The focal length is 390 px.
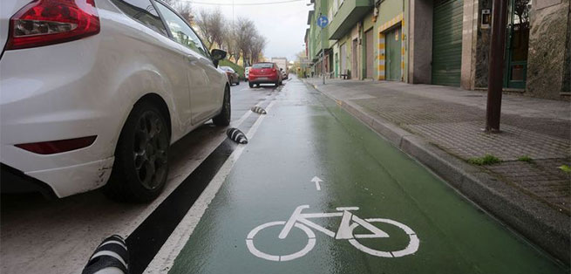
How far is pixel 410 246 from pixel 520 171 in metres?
1.59

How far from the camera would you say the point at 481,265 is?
2195mm

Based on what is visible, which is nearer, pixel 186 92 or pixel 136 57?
pixel 136 57

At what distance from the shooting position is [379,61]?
22109 millimetres

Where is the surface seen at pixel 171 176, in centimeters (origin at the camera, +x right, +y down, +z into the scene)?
(-114, 40, 391)

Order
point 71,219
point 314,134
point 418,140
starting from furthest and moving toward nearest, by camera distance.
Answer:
point 314,134 > point 418,140 > point 71,219

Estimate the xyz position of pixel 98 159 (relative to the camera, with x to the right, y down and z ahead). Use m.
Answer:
(-1.19, 0.14, 2.50)

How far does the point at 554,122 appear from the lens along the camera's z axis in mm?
5715

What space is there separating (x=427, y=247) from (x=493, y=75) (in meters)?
3.34

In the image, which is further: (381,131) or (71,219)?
(381,131)

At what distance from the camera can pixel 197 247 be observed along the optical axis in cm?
244

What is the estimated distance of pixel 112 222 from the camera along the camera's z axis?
2.78m

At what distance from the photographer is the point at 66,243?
8.09 ft

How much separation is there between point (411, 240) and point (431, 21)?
15.3 m

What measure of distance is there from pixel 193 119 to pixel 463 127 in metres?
3.74

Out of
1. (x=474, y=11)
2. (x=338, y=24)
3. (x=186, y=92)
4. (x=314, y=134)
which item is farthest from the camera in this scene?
(x=338, y=24)

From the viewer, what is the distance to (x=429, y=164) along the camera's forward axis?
416 centimetres

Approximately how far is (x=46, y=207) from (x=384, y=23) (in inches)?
793

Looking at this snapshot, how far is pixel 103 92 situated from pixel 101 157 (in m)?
0.41

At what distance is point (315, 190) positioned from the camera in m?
3.49

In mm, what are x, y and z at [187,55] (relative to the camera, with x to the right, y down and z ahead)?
(-1076, -898, 4324)

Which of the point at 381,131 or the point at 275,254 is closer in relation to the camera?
the point at 275,254

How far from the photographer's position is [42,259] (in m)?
2.27
